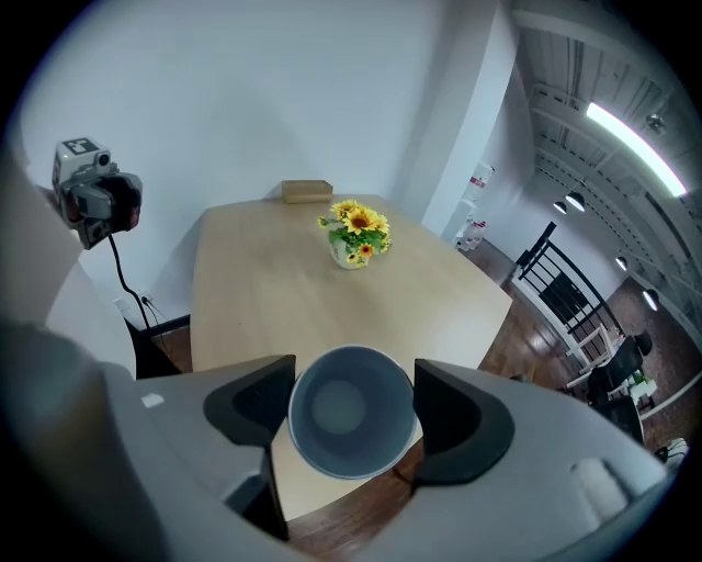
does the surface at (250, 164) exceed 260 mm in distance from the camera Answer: Yes
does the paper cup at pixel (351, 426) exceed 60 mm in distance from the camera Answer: Yes
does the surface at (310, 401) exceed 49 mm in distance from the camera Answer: Yes
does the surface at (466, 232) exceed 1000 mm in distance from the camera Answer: Yes
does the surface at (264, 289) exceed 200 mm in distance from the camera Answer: Yes
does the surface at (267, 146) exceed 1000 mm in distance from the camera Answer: No
